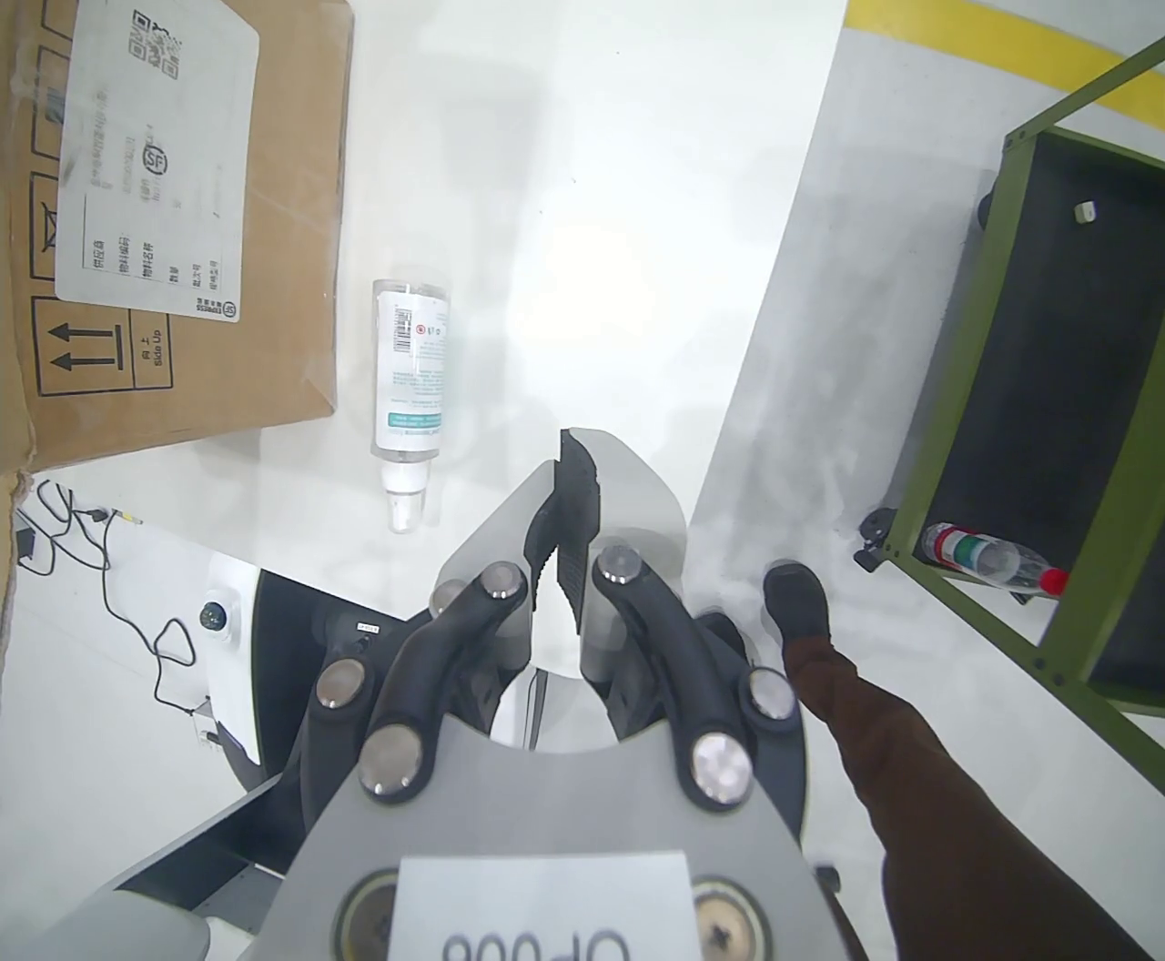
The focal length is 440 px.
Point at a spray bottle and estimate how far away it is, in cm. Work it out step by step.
Location: (410, 373)
Opposite edges: (410, 531), (411, 283)
Size in pixels = √((411 − 410)² + (531 − 283)²) = 248 px
True size ≈ 14.1 cm
Distance from the camera = focal length × true size / size in pixels = 440 × 14.1 / 248 = 25.0 cm
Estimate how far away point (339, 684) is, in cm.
7.0
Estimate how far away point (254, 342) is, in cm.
21.8
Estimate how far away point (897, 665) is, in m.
0.877
